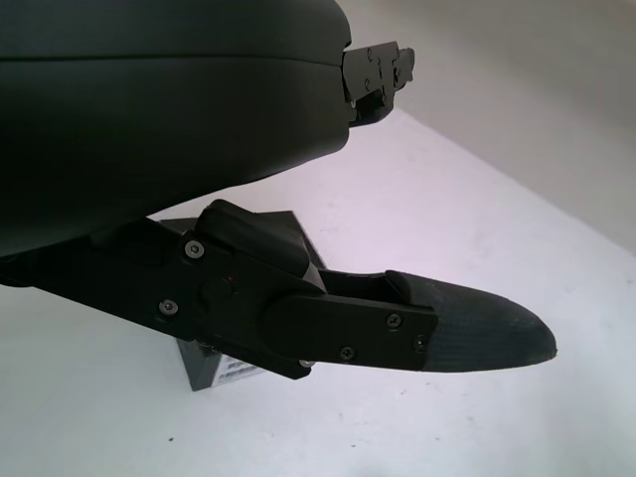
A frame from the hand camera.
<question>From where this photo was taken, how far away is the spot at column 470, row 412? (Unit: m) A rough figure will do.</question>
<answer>0.25 m from the camera.</answer>
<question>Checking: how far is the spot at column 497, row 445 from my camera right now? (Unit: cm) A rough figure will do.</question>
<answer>It's about 24 cm away.</answer>
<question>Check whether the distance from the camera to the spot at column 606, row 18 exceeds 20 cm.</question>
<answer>Yes</answer>
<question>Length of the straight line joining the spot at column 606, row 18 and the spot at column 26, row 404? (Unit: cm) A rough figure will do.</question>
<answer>My estimate is 57 cm.</answer>
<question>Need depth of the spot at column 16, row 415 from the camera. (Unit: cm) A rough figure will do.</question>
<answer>Somewhere near 18 cm.</answer>
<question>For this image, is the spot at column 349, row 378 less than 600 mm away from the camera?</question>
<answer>Yes</answer>
